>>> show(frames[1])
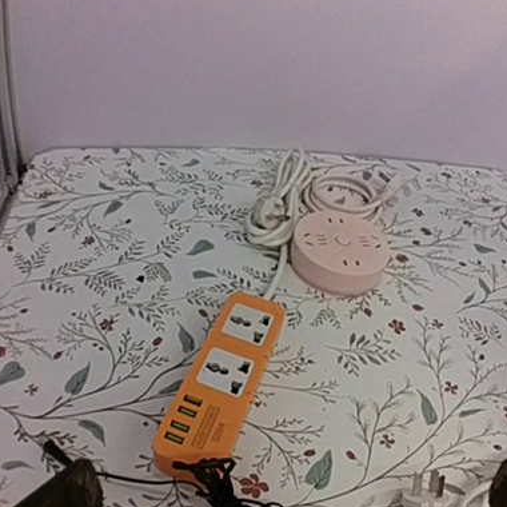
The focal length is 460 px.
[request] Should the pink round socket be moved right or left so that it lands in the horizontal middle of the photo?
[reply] Left.
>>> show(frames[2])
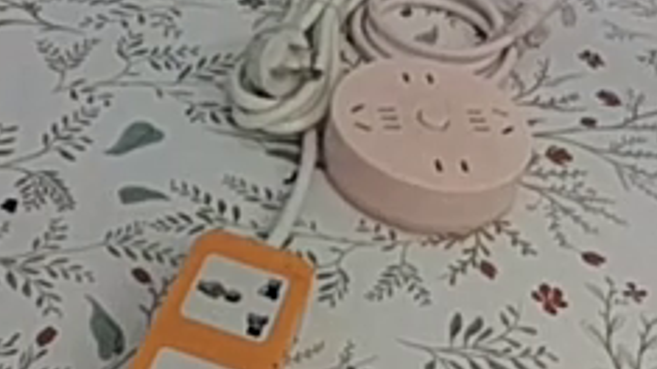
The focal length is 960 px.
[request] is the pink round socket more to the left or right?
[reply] Right.
